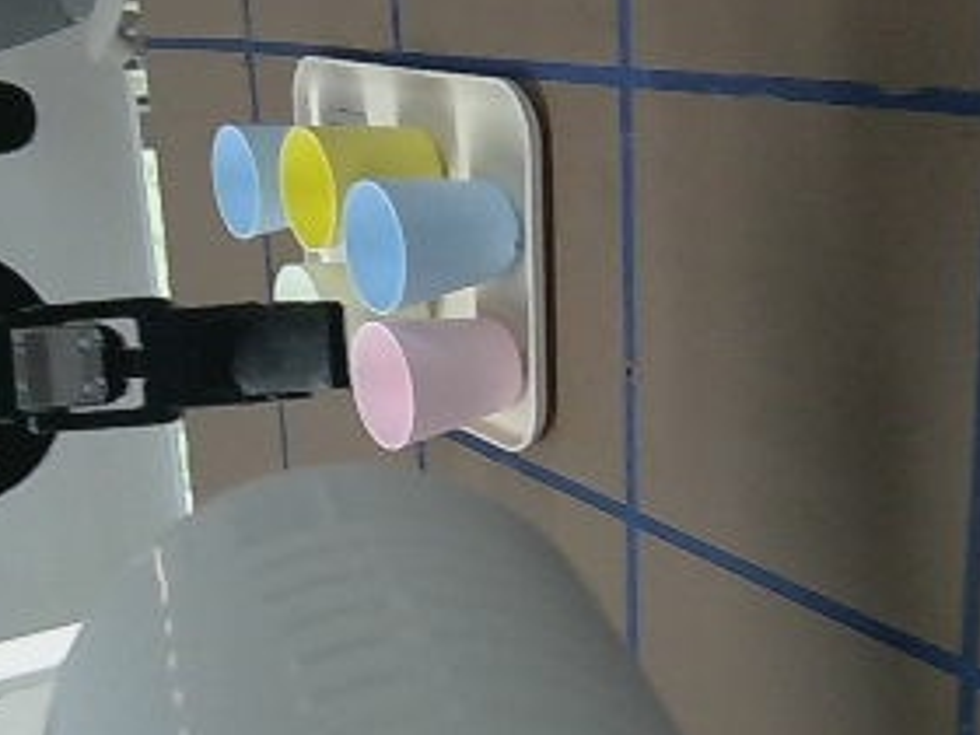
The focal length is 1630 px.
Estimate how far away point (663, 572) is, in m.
0.886
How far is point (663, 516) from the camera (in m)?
0.876
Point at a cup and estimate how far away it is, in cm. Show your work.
Location: (425, 379)
Opposite edges: (437, 320), (437, 432)
Size in the image = 432 - 320 = 112 px
Physical size ~ 6.6 cm
Distance from the camera = focal length * physical size / size in the image = 1630 * 6.6 / 112 = 96.1 cm
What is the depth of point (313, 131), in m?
0.988
